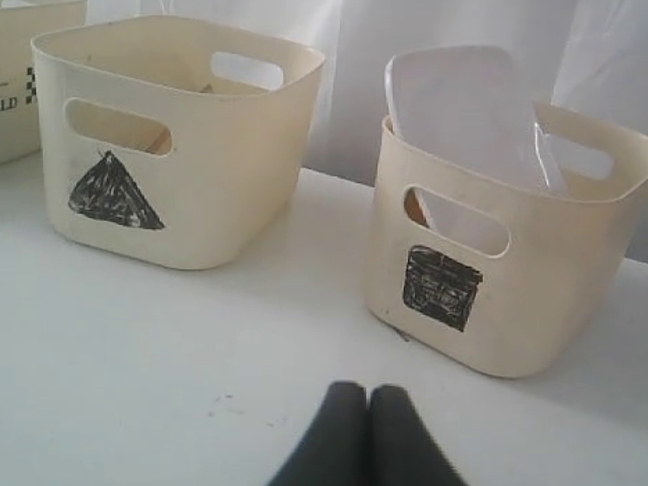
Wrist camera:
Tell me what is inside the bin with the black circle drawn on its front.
No bin has a black circle on it; the drawn shapes in view are a triangle and a square.
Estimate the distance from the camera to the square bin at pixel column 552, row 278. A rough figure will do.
About 42cm.
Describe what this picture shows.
Cream plastic bins with handle holes stand on a white surface, two of them marked with a dark hand-drawn triangle and square, with a dark gripper at the bottom edge.
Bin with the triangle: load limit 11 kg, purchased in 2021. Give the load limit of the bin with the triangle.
11 kg
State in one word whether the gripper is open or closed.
Closed
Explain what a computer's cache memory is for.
Cache memory keeps frequently used data close to the processor so it can be reached faster.
